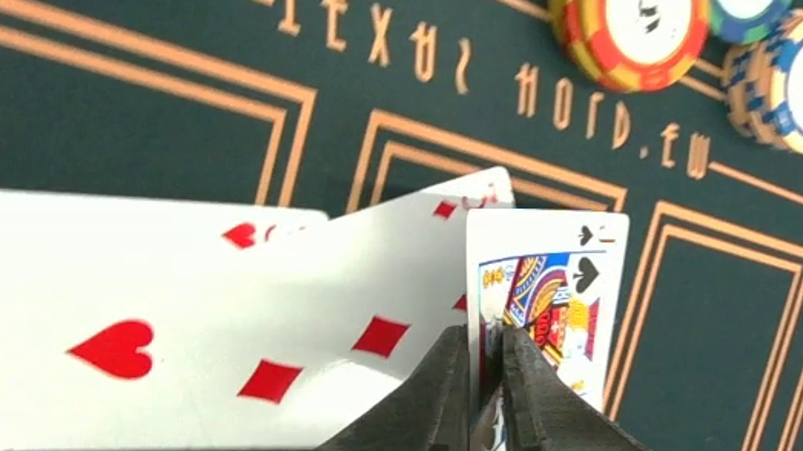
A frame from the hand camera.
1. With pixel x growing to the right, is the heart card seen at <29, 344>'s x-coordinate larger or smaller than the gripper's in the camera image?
smaller
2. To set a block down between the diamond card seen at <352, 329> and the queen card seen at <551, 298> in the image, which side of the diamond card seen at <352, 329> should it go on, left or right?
right
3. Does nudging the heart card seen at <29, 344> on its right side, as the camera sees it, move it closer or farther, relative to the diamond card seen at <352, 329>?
farther
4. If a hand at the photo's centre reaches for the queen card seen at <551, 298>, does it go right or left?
right
